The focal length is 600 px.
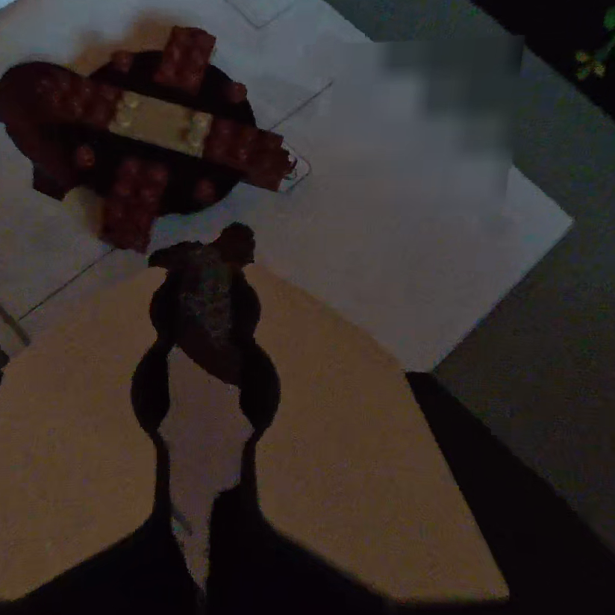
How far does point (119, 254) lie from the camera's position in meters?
0.186

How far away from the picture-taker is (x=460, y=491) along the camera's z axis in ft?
0.259

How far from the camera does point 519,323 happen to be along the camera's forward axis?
211 millimetres

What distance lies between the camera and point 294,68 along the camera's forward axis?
22.6cm

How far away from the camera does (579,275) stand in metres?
0.223

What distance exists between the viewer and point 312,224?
20.6 centimetres

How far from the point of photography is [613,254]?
0.750 feet

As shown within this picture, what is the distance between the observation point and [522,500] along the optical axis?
0.079m
